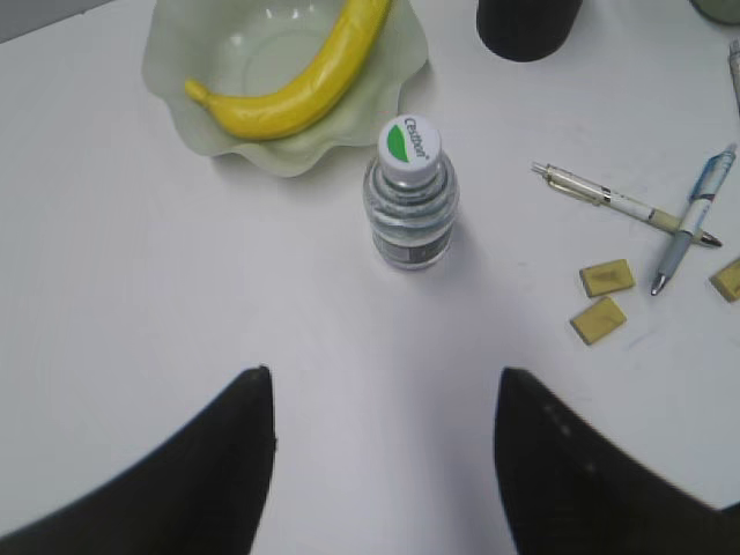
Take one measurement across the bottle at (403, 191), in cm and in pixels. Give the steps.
Real size: about 5.5 cm
Endpoints: (363, 191), (458, 191)
Size in pixels = 458 - 363 = 95 px
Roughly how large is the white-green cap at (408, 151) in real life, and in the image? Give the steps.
Real size: about 3.3 cm
Endpoints: (402, 182), (417, 115)
Size in pixels = sqrt((417 - 402)^2 + (182 - 115)^2) = 69 px
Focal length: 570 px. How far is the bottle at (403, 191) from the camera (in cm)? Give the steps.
Distance = focal length * real size / size in pixels = 570 * 5.5 / 95 = 33.0 cm
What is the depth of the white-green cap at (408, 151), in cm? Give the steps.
Distance = focal length * real size / size in pixels = 570 * 3.3 / 69 = 27.3 cm
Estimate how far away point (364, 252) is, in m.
0.442
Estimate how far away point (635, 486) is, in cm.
7.6
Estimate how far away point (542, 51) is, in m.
0.458
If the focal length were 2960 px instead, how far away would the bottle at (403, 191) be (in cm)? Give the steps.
Distance = focal length * real size / size in pixels = 2960 * 5.5 / 95 = 171.4 cm
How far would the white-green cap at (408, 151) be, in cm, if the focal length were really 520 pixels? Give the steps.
Distance = focal length * real size / size in pixels = 520 * 3.3 / 69 = 24.9 cm
